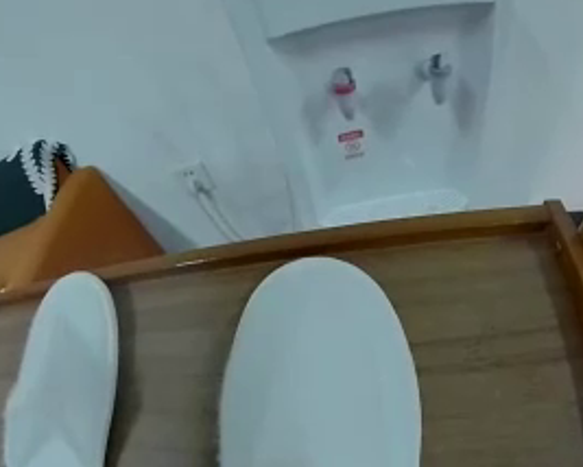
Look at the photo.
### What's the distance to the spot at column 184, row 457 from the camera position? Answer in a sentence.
The spot at column 184, row 457 has a depth from the camera of 0.158 meters.

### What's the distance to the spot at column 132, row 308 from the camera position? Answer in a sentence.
The spot at column 132, row 308 has a depth from the camera of 0.236 meters.

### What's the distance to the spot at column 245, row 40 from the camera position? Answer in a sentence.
The spot at column 245, row 40 has a depth from the camera of 0.341 meters.

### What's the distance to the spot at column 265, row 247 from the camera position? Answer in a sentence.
The spot at column 265, row 247 has a depth from the camera of 0.222 meters.

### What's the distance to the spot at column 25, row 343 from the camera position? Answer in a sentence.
The spot at column 25, row 343 has a depth from the camera of 0.250 meters.

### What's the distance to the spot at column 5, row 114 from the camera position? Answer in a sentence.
The spot at column 5, row 114 has a depth from the camera of 0.665 meters.

